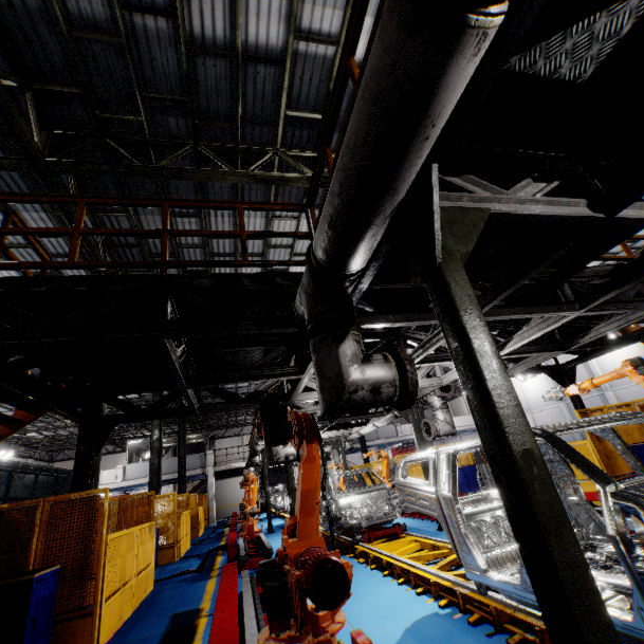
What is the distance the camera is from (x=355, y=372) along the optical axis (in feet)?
9.34

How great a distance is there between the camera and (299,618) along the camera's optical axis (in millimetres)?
2474

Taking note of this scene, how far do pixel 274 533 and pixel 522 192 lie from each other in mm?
16222

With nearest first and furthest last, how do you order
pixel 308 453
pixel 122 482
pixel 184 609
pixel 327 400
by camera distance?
pixel 327 400 < pixel 308 453 < pixel 184 609 < pixel 122 482

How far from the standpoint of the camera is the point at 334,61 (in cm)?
668

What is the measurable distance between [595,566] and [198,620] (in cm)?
590

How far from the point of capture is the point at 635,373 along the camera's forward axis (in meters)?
5.27

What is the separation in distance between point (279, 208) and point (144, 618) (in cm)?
779

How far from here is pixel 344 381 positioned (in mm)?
2801

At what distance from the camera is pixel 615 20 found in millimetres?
2300

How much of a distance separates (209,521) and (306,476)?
28.1 meters

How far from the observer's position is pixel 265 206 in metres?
4.96

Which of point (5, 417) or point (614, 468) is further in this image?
point (614, 468)

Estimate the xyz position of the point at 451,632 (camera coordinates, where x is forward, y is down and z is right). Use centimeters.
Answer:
(379, 342, 142)

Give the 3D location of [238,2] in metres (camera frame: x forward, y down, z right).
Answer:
(5.61, -5.38, -1.41)

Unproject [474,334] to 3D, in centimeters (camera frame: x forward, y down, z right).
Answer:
(192, 7, 86)

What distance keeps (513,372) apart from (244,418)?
32.8 meters

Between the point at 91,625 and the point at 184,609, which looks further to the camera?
the point at 184,609

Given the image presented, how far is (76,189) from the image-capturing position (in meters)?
7.92

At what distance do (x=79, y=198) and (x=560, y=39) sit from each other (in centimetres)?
521

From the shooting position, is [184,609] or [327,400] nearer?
[327,400]

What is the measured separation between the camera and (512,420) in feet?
5.69

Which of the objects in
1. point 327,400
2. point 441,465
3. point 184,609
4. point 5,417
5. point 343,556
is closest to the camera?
point 327,400
